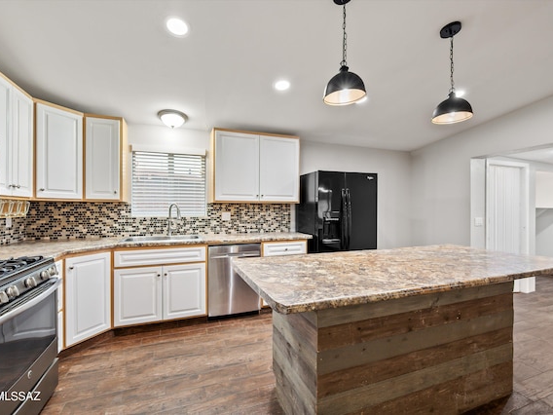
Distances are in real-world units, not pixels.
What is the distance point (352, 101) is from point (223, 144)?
190 centimetres

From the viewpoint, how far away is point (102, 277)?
2389 mm

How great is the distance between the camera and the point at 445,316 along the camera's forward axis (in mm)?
1494

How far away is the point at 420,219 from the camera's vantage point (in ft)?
15.3

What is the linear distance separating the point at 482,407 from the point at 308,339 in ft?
4.44

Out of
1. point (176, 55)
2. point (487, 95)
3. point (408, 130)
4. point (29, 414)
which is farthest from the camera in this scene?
point (408, 130)

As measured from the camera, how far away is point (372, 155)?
455 centimetres

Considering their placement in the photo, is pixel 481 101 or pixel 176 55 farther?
pixel 481 101

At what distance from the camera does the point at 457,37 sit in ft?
7.20

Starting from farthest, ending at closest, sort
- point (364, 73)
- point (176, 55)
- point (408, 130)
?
point (408, 130)
point (364, 73)
point (176, 55)

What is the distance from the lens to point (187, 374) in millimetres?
1955

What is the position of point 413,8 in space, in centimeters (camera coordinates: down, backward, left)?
(-141, -185, -97)

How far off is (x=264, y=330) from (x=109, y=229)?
2.19 m

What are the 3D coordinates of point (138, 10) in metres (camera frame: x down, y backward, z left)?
(-1.30, -1.65, 0.91)

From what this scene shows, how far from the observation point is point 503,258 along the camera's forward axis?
179 centimetres

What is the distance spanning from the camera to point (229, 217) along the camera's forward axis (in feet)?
11.7

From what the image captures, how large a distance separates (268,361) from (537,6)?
11.4ft

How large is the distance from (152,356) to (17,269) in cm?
130

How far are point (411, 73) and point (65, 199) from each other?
12.1ft

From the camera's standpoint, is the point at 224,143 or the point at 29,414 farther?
the point at 224,143

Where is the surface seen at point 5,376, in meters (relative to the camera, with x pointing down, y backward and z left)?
(0.87, -1.27, 1.40)

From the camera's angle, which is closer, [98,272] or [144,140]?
[98,272]

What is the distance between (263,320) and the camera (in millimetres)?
2934
